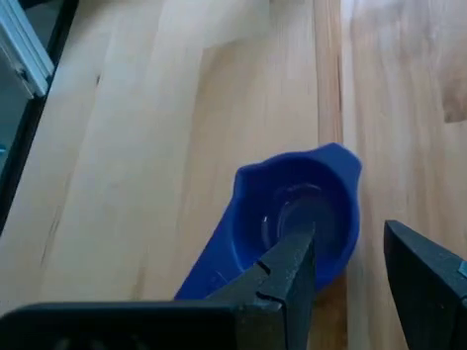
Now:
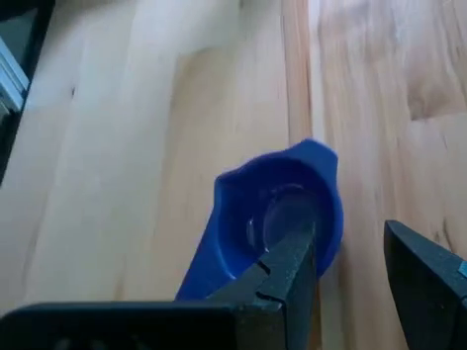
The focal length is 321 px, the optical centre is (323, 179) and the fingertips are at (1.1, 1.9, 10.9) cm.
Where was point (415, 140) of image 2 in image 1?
[448, 143]
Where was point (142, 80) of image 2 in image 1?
[168, 71]
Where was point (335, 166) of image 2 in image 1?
[358, 169]
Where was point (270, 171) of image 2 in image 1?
[290, 170]
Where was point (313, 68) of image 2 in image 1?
[344, 65]
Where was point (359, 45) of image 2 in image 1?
[393, 44]
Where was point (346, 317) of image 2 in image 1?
[373, 317]
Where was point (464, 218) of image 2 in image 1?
out of view
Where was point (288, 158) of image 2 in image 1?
[308, 159]
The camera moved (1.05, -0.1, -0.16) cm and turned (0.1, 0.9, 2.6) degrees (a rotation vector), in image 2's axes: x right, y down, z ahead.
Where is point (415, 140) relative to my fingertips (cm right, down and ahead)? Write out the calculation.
In image 1: (448, 143)
Lens distortion: small
Corrected for the turn = (448, 143) rotated by (-0.1, -0.9, -2.6) degrees = (440, 138)
Disparity in x = 440 - 415 = 25 px
Pixels from centre = 440 - 323 = 117 px
Depth = (focal length * move right - pixels from centre * move ahead) / disparity = (321 * 1.05 - 117 * (-0.16)) / 25 = (337.05 - (-18.72)) / 25 = 355.77 / 25 = 14.2 cm
Right of the camera = (x - centre x) * depth / focal length = (415 - 323) * 14.2 / 321 = 4.1 cm
Down from the camera = (y - centre y) * depth / focal length = (140 - 179) * 14.2 / 321 = -1.7 cm
From the fingertips = (right, down, depth) - fingertips = (4.1, -1.7, 14.2) - (1.1, 1.9, 10.9) = (3.0, -3.6, 3.3) cm
Would closing now pinch that exact spot? no
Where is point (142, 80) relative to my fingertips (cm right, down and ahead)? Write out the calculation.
In image 1: (168, 71)
Lens distortion: small
Corrected for the turn = (168, 71) rotated by (-0.1, -0.9, -2.6) degrees = (157, 78)
Disparity in x = 157 - 142 = 15 px
Pixels from centre = 157 - 323 = -166 px
Depth = (focal length * move right - pixels from centre * move ahead) / disparity = (321 * 1.05 - (-166) * (-0.16)) / 15 = (337.05 - 26.56) / 15 = 310.49 / 15 = 20.7 cm
Right of the camera = (x - centre x) * depth / focal length = (142 - 323) * 20.7 / 321 = -11.7 cm
Down from the camera = (y - centre y) * depth / focal length = (80 - 179) * 20.7 / 321 = -6.4 cm
From the fingertips = (right, down, depth) - fingertips = (-11.7, -6.4, 20.7) - (1.1, 1.9, 10.9) = (-12.8, -8.3, 9.8) cm
Would closing now pinch that exact spot? no
